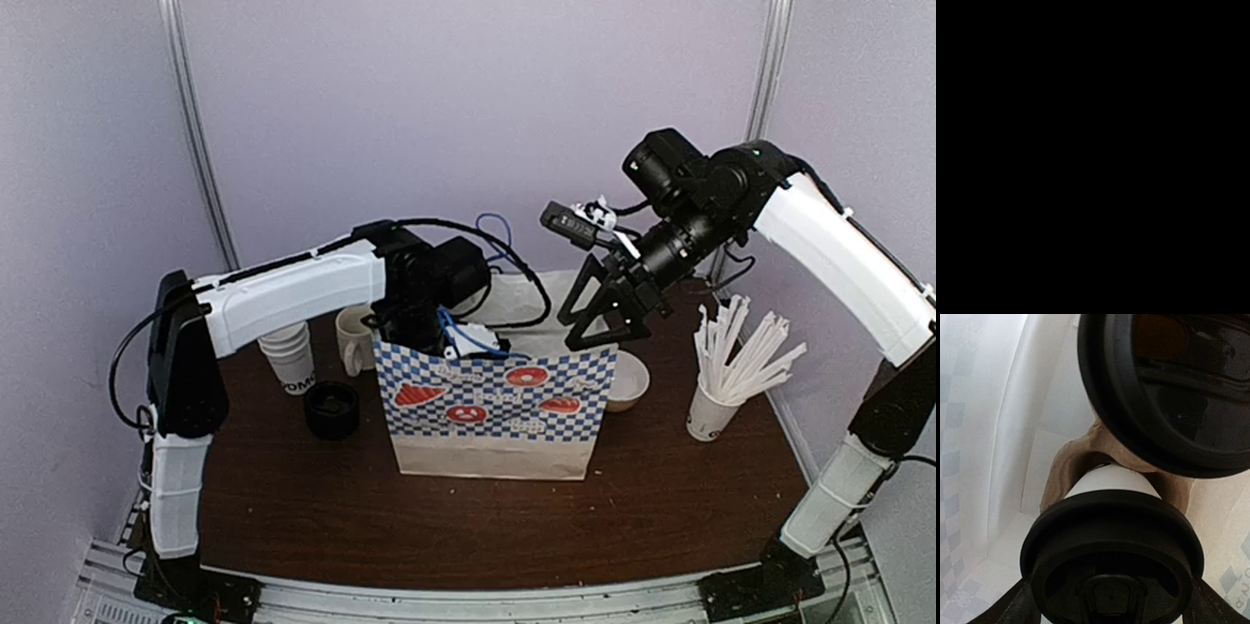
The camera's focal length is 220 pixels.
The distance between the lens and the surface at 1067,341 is 16.6 cm.
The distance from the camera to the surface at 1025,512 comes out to 21.8 cm.
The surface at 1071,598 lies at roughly 7.4 cm from the camera.
